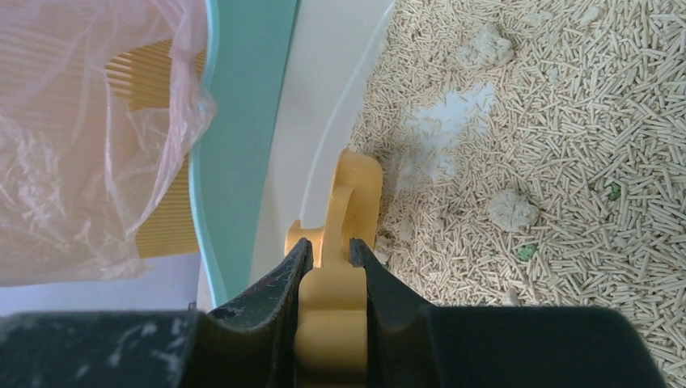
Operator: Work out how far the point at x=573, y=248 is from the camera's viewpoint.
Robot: 17.4 centimetres
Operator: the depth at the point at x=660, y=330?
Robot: 15.0 centimetres
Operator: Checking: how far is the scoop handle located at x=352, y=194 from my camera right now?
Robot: 20.2 centimetres
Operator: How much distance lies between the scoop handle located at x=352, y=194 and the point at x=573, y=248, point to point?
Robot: 11.7 centimetres
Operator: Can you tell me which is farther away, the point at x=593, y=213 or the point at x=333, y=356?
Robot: The point at x=593, y=213
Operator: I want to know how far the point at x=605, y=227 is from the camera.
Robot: 16.5 centimetres
